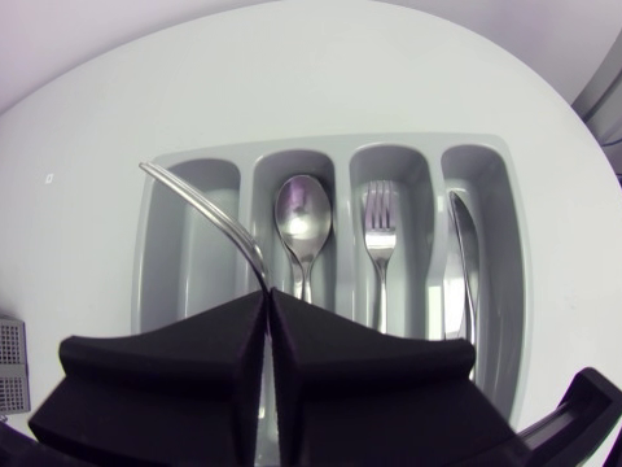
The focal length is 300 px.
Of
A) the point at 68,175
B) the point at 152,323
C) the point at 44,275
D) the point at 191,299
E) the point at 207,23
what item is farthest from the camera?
the point at 207,23

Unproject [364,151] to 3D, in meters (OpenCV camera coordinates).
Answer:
(0.038, -0.056, 0.194)

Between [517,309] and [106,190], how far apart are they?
0.41m

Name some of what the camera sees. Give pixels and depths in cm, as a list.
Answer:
- spoon (303, 222): 22.1 cm
- fork (379, 222): 22.2 cm
- knife (467, 245): 22.2 cm

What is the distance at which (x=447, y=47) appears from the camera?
0.28 m

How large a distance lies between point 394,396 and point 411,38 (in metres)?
0.37

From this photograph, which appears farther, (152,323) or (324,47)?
(324,47)

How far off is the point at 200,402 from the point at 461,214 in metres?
0.24

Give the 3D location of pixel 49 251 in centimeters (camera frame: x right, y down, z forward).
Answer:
(-33.5, 2.9, 27.1)

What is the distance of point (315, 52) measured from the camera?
0.29 metres

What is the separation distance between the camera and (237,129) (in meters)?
0.28

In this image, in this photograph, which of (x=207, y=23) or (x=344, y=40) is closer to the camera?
(x=344, y=40)

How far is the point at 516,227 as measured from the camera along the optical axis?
173 mm

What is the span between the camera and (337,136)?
19.7cm

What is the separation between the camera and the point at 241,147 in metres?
0.20

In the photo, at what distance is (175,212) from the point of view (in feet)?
0.77

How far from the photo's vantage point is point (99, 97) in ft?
1.08

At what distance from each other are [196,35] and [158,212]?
29.9 cm
